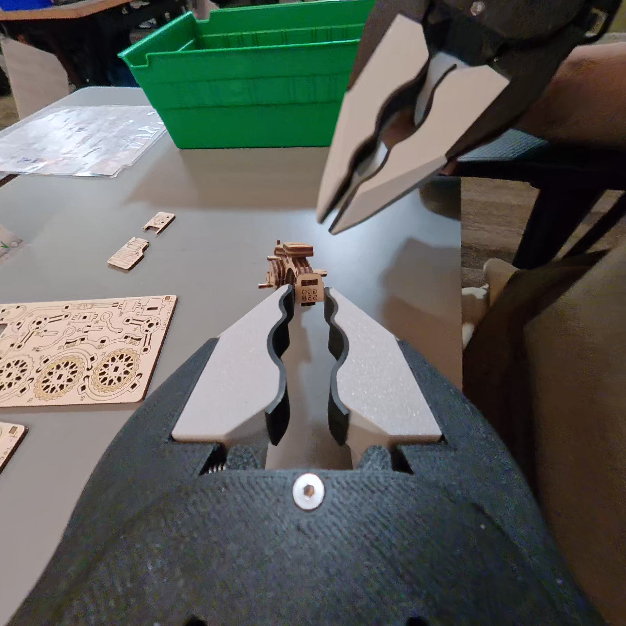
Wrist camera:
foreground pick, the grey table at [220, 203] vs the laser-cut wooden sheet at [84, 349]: the laser-cut wooden sheet
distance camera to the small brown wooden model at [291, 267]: 15.7 centimetres
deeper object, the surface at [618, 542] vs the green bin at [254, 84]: the green bin at [254, 84]
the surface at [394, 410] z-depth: 7.0 centimetres
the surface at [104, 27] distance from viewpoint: 154.9 centimetres
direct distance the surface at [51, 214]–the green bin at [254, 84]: 28.2 centimetres
